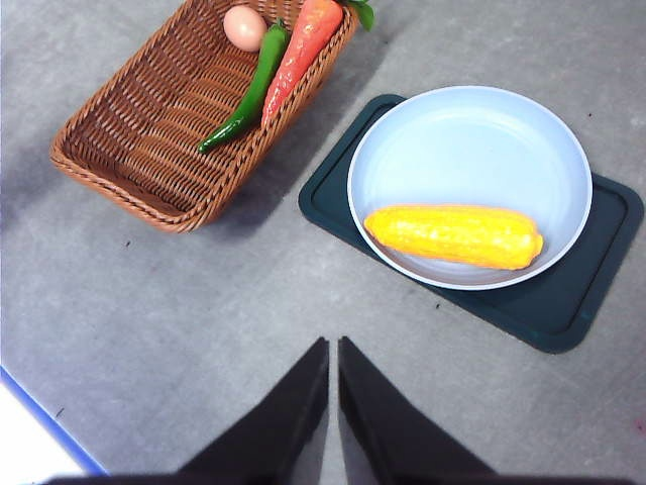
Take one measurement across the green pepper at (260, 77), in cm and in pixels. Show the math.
Real size ≈ 13.8 cm
Edges: (222, 142), (287, 32)
Size in the image = √((287 − 222)² + (142 − 32)²) = 128 px
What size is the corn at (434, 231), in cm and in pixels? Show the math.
Real size ≈ 13.7 cm
Edges: (364, 224), (542, 242)
Size in the image = √((542 − 364)² + (242 − 224)²) = 179 px
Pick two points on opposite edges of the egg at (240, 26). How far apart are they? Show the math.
Real size ≈ 4.8 cm
Edges: (223, 19), (262, 35)
Size in the image = √((262 − 223)² + (35 − 19)²) = 42 px
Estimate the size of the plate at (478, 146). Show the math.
Real size ≈ 19.6 cm
Edges: (347, 187), (591, 187)
Size in the image = 591 − 347 = 244 px
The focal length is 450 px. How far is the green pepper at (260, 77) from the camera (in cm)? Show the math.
Depth = focal length × real size / size in the image = 450 × 13.8 / 128 = 48.5 cm
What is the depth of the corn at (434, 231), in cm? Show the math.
Depth = focal length × real size / size in the image = 450 × 13.7 / 179 = 34.4 cm
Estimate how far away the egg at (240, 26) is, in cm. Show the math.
Depth = focal length × real size / size in the image = 450 × 4.8 / 42 = 51.4 cm
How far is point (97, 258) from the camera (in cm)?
44.9
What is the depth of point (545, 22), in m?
0.486
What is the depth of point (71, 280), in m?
0.443
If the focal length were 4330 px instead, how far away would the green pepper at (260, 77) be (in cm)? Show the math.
Depth = focal length × real size / size in the image = 4330 × 13.8 / 128 = 466.8 cm
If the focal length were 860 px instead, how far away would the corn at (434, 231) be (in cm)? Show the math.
Depth = focal length × real size / size in the image = 860 × 13.7 / 179 = 65.8 cm
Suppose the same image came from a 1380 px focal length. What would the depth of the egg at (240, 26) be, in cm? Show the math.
Depth = focal length × real size / size in the image = 1380 × 4.8 / 42 = 157.7 cm
